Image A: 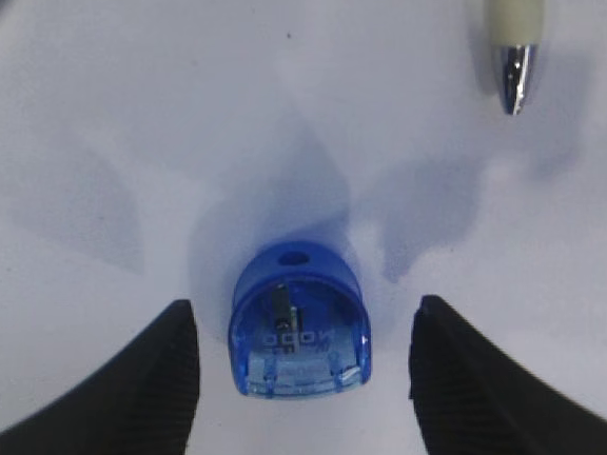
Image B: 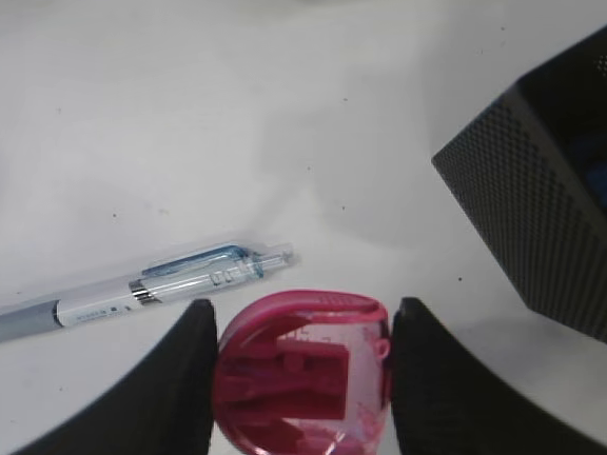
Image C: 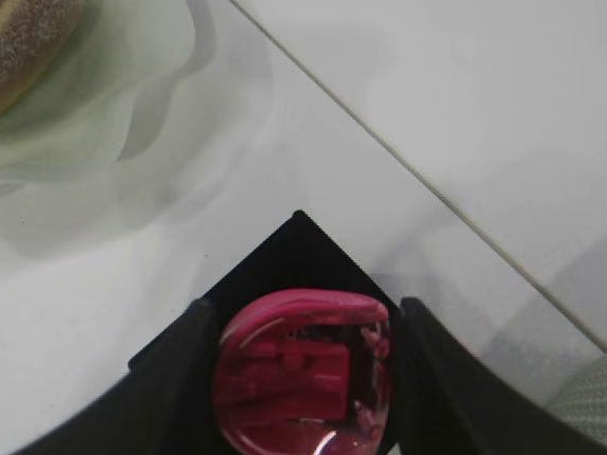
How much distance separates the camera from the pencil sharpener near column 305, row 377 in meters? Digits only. 0.12
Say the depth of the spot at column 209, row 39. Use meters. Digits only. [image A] 0.12
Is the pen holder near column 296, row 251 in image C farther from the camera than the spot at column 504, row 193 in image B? Yes.
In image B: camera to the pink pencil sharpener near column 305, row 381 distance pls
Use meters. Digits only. 0.11
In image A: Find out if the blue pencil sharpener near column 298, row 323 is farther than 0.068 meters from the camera Yes.
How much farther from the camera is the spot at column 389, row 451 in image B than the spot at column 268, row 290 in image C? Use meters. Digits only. 0.04
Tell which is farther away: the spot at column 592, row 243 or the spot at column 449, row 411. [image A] spot at column 592, row 243
